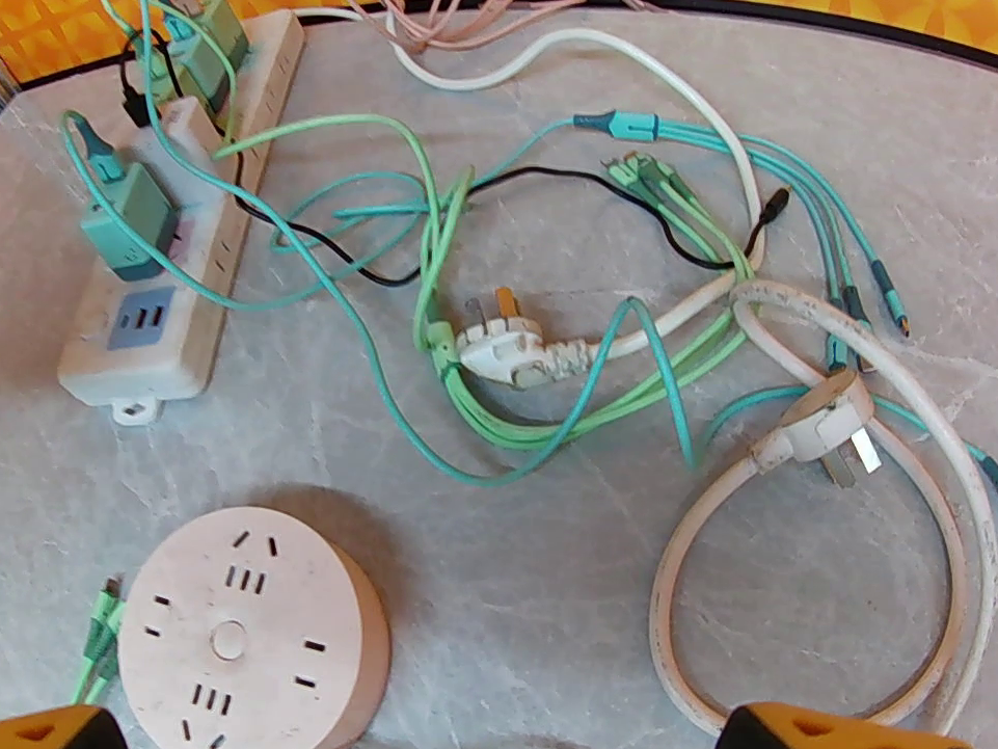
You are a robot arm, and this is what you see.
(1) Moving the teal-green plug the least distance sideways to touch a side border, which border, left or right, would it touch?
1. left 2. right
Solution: 1. left
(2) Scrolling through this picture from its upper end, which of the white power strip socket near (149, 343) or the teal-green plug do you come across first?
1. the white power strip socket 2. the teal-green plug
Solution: 2. the teal-green plug
